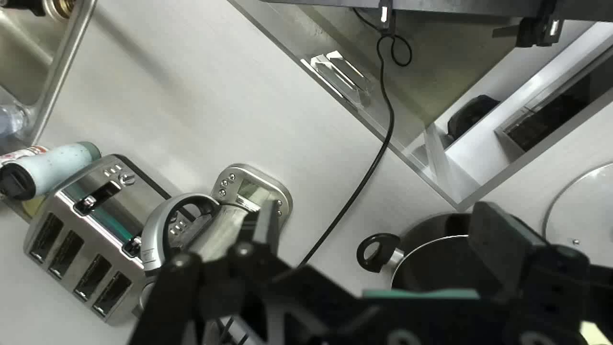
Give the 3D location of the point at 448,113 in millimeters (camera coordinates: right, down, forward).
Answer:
(558, -240, 1408)

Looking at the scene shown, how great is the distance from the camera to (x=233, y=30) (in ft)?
2.047

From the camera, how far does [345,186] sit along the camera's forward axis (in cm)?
68.1

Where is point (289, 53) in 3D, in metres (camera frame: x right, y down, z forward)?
(-0.035, -0.212, 0.621)

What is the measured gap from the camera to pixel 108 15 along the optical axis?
676 millimetres

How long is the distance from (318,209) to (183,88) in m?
0.361

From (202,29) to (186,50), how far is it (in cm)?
5.2

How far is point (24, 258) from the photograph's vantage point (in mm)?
872

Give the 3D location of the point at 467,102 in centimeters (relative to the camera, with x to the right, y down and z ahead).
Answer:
(58.7, -26.2, 129.8)

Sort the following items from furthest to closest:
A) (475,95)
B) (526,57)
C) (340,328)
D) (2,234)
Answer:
1. (475,95)
2. (526,57)
3. (2,234)
4. (340,328)

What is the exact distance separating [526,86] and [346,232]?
623mm

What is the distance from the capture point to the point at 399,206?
667 millimetres

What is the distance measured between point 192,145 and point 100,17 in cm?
29.7

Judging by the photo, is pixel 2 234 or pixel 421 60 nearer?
pixel 2 234

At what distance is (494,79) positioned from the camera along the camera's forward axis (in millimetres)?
1222

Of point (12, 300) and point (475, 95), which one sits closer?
point (12, 300)

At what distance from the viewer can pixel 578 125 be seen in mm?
543

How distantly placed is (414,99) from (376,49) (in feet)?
0.933

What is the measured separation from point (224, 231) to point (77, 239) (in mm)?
304

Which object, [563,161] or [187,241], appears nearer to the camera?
[563,161]

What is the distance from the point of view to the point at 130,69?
2.325ft

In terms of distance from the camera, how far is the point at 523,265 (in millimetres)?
124

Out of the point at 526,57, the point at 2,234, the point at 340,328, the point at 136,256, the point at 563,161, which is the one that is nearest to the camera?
the point at 340,328
